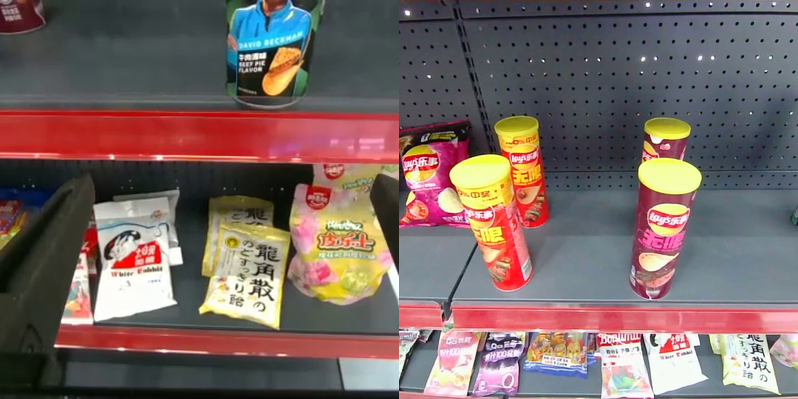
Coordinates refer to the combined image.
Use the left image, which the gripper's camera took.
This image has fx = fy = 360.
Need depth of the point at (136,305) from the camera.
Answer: approx. 60.7 cm
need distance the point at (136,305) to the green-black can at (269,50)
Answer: approx. 47.6 cm
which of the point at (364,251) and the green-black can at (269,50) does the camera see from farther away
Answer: the point at (364,251)
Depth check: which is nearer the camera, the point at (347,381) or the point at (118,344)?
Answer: the point at (118,344)
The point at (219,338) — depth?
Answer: approx. 59.4 cm
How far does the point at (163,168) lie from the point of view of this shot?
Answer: approx. 74.4 cm
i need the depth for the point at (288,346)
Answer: approx. 59.5 cm
